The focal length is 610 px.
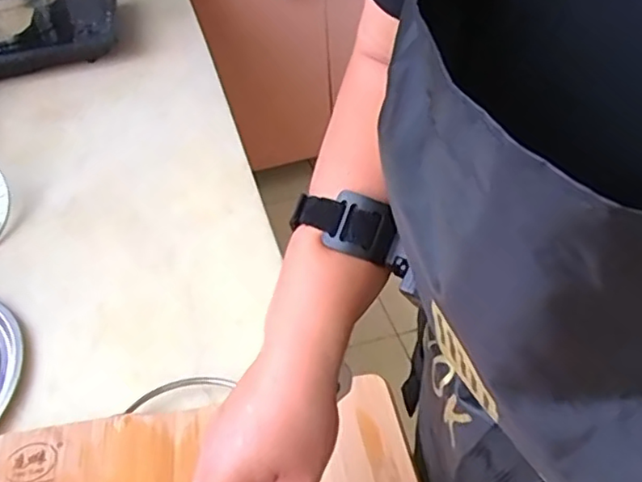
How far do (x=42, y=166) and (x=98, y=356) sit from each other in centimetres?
36.2

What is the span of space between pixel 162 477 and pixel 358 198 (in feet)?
0.91

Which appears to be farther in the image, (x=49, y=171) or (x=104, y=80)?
(x=104, y=80)

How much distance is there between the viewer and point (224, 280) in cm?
65.8

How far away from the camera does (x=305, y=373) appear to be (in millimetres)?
349

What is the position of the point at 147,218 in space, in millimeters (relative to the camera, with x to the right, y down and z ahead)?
(-218, -28, 744)

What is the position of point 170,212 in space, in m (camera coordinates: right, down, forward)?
(-0.190, -0.036, 0.747)

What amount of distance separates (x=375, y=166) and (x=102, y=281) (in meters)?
0.43

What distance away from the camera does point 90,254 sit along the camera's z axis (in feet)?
2.32

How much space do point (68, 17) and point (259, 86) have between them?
0.61 metres

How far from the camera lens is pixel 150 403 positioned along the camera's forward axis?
0.53 meters

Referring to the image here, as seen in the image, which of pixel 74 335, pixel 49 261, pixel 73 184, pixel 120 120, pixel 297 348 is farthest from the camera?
pixel 120 120

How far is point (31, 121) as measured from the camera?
89.8 cm

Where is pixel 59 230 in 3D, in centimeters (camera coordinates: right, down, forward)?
(-33.0, -1.4, 73.4)

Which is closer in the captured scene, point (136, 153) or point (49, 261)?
point (49, 261)

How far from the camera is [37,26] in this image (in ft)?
3.44

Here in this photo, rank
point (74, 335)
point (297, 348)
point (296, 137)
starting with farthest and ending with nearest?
point (296, 137)
point (74, 335)
point (297, 348)

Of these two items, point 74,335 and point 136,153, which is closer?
point 74,335

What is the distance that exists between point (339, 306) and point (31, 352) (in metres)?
0.38

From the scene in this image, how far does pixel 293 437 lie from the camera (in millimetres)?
340

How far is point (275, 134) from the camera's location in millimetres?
1730

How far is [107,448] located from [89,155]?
1.597 feet

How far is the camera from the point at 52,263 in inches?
27.46
